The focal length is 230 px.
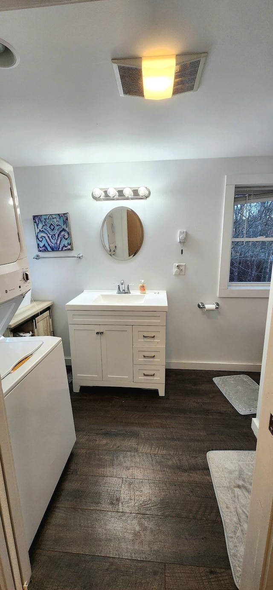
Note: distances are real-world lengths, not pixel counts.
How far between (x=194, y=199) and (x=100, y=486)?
8.29 feet

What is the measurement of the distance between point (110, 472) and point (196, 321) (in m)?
1.66

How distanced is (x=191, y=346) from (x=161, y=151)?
2.07 metres

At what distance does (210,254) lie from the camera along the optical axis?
2479 millimetres

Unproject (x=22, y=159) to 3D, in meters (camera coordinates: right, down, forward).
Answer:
(-1.14, -1.35, 2.28)

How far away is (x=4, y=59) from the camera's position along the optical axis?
1.01m

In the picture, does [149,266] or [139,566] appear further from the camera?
[149,266]

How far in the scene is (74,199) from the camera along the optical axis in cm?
249

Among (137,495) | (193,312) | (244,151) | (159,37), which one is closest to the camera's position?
(159,37)

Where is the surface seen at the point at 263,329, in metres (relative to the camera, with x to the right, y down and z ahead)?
(1.42, 0.39, 2.56)

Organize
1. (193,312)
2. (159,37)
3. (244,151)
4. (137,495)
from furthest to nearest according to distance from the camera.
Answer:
(193,312) → (244,151) → (137,495) → (159,37)

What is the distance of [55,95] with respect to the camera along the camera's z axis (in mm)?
1255

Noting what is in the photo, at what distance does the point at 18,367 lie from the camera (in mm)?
1131

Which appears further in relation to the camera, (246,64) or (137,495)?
(137,495)

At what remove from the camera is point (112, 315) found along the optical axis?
2.14m

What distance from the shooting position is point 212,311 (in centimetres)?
260

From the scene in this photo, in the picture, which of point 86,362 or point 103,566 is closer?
point 103,566

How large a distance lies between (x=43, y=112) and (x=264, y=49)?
3.95 feet

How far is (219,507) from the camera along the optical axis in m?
1.30

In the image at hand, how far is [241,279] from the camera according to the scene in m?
2.58

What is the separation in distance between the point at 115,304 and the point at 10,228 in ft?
4.22

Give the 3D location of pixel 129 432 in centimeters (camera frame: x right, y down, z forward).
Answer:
(-6, 110, 183)

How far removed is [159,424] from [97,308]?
3.69ft
